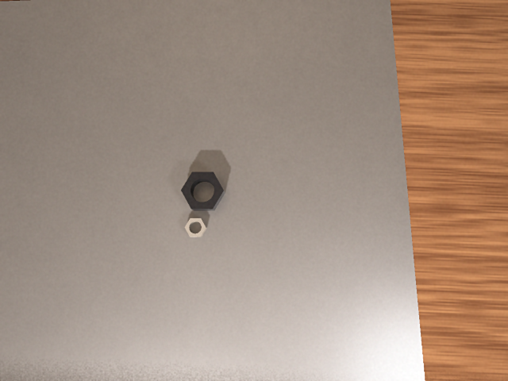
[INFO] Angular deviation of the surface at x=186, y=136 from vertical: 90 degrees
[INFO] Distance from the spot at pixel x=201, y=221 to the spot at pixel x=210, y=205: 14mm
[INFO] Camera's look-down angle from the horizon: 82 degrees
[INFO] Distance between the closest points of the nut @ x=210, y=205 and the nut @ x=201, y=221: 6mm
